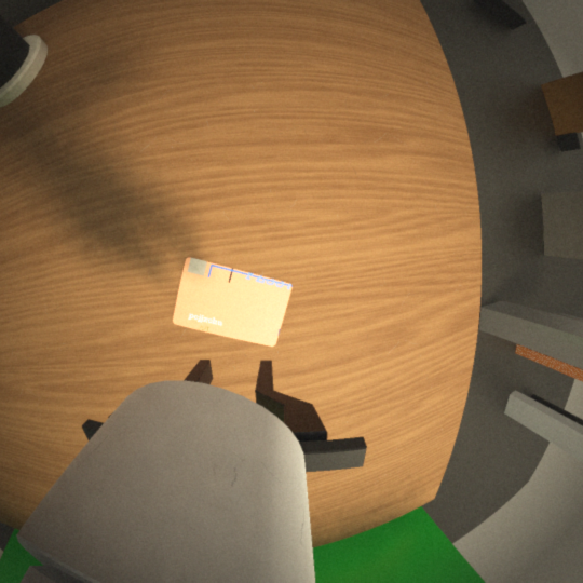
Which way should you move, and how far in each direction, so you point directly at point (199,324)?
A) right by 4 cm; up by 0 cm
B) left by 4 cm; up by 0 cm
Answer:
B
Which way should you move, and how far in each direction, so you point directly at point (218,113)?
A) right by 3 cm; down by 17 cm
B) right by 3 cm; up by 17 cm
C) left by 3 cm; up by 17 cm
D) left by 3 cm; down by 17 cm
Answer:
C
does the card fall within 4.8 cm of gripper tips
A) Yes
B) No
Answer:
B
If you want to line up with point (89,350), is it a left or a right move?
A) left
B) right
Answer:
A
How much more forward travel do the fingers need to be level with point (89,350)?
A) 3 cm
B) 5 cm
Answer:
B
